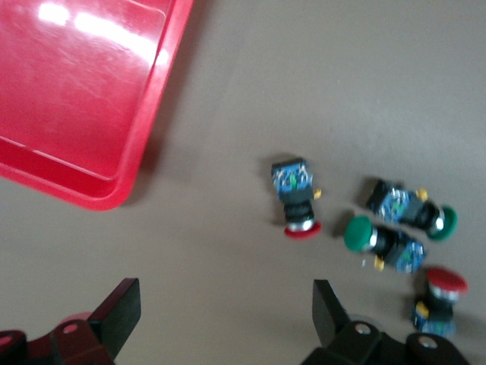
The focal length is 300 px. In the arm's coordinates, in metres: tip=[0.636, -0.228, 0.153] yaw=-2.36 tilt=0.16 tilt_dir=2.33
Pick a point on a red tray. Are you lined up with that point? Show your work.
Red tray: pixel (85, 64)
Where the gripper would land: (236, 207)
Error right in the image ≈ -0.138 m
Error up in the image ≈ 0.146 m
Image right, in the arm's axes = (cos(yaw), sin(yaw)) = (cos(-2.36), sin(-2.36)) = (-0.710, -0.704)
Image up, in the arm's axes = (-sin(yaw), cos(yaw)) = (0.704, -0.710)
Move = error right · image right + error up · image up = -0.138 · (-0.710, -0.704) + 0.146 · (0.704, -0.710) = (0.201, -0.007) m
New position = tip + move = (0.636, -0.228) + (0.201, -0.007) = (0.837, -0.235) m
Distance to move = √(0.201² + (-0.007)²) = 0.201 m
Lined up (within 0.02 m)? 0.201 ≥ 0.02, so no
